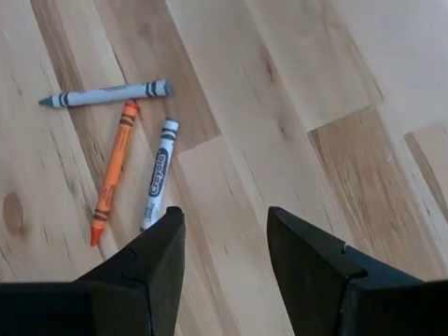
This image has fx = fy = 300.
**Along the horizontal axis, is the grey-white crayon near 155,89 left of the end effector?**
Yes.

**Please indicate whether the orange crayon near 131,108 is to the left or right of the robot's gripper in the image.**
Left.

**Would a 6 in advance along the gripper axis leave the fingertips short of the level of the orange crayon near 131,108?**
No.

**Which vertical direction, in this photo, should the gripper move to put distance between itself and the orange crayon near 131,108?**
Down.

